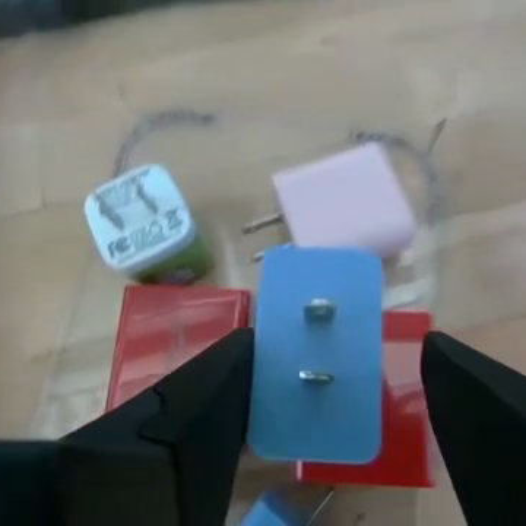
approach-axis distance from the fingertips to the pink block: 0.073m
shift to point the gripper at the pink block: Right: 0.009m / up: 0.021m
